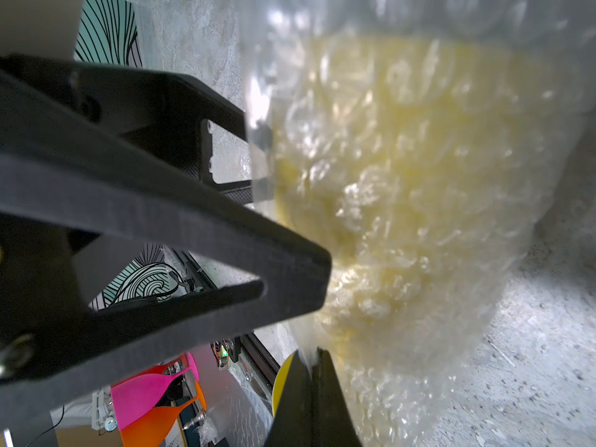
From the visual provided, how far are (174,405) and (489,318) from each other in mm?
773

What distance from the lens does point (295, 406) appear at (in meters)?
0.068

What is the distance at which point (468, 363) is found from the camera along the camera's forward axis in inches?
5.00

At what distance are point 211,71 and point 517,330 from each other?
1.069 feet

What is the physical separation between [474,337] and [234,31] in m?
0.284

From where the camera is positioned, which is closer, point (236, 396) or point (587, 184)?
point (587, 184)

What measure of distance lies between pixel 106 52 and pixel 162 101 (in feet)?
1.813

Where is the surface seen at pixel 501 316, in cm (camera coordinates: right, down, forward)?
(9.4, 4.0, 11.2)

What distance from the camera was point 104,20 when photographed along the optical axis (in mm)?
484

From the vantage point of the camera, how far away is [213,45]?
0.265 meters

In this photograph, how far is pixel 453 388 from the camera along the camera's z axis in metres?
0.135

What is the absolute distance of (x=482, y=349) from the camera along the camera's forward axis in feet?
0.396

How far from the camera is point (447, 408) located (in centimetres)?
14.1

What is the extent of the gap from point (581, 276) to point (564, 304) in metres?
0.012

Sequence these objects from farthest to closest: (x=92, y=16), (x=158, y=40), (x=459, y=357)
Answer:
1. (x=92, y=16)
2. (x=158, y=40)
3. (x=459, y=357)

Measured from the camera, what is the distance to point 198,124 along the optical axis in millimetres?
126

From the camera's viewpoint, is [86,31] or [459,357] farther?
[86,31]

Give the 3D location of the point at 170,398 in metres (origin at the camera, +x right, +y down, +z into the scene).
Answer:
(-0.328, 0.423, 0.670)

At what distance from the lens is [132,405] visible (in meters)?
0.591

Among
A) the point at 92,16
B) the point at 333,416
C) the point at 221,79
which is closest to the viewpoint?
the point at 333,416

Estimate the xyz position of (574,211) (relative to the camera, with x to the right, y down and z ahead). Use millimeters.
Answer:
(101, -4, 87)

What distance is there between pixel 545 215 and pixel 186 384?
0.848m

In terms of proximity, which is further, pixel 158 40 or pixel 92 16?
pixel 92 16
